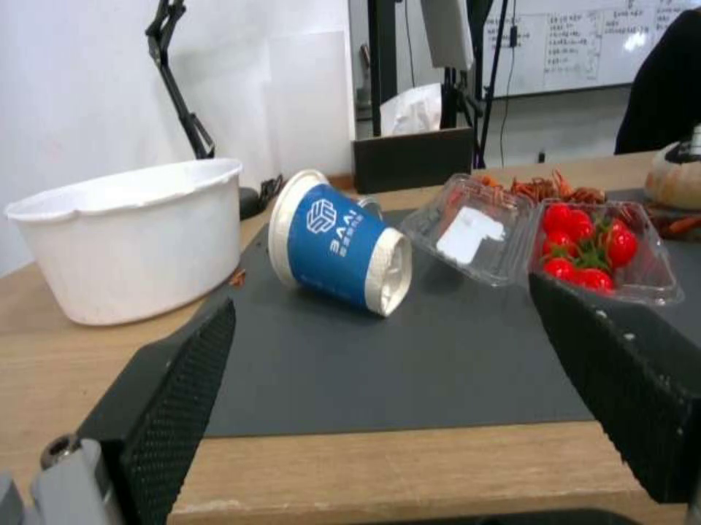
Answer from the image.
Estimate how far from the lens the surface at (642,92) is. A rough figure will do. I'd estimate 164 centimetres.
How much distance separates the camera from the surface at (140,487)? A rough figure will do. I'd say 7 centimetres.
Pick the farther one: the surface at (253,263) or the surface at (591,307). The more distant is the surface at (253,263).
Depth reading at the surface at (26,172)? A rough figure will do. I'd estimate 79 centimetres.
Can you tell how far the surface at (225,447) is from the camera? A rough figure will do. Close to 21 centimetres.
